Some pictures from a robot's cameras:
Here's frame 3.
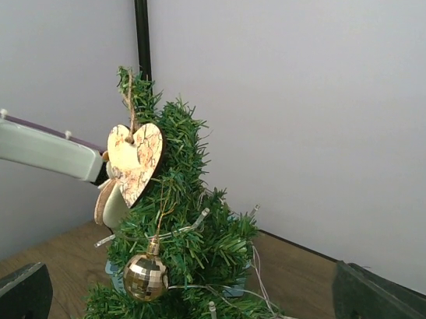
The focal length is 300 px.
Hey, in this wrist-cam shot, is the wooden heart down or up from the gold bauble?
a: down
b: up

b

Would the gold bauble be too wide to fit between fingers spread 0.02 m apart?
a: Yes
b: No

a

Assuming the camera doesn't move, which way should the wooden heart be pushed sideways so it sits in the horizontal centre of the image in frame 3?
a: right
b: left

a

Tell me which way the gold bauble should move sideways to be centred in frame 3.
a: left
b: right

b

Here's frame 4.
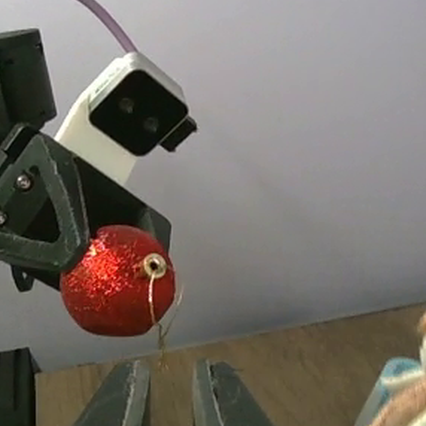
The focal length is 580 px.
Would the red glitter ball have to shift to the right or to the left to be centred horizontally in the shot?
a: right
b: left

a

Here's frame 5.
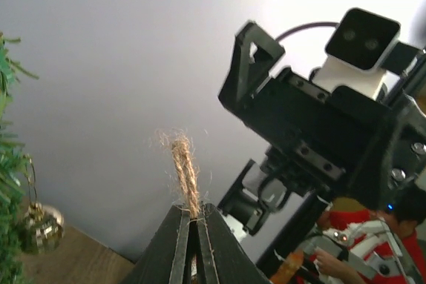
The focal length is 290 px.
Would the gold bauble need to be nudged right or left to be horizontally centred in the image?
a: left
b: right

b

